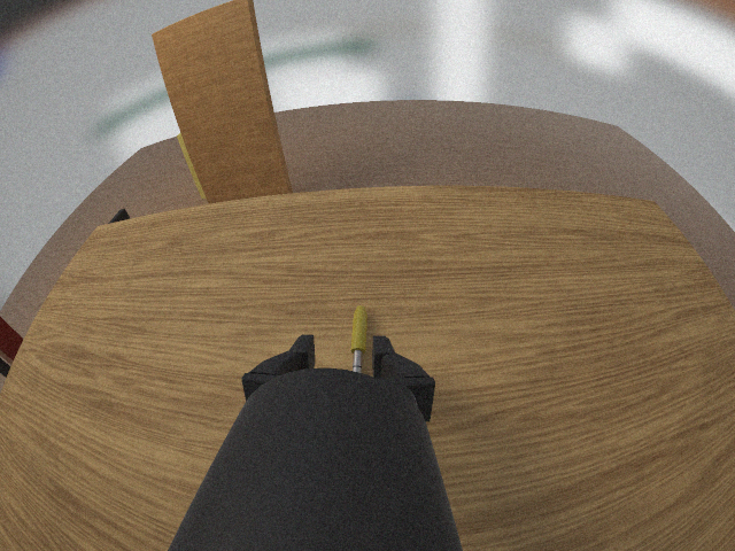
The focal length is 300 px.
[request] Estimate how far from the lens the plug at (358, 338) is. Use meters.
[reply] 0.206 meters.
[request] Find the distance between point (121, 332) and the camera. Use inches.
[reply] 9.1 inches.
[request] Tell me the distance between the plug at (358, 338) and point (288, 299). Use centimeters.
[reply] 7.8 centimeters.
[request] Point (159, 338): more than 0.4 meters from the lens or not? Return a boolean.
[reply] False
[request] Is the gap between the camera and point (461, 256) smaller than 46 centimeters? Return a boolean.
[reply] True
